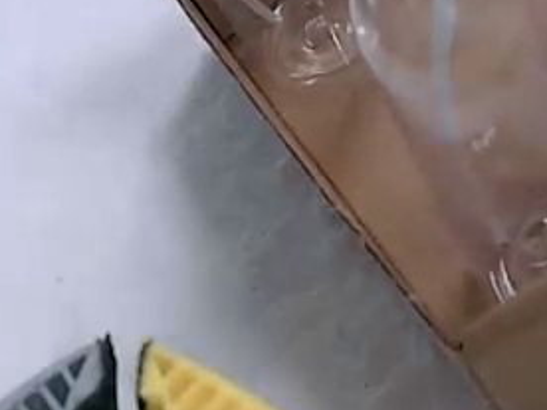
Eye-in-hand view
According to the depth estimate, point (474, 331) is 11.9 centimeters from the camera.
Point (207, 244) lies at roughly 20.5 centimeters from the camera.
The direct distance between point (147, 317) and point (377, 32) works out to 10.8 centimeters.
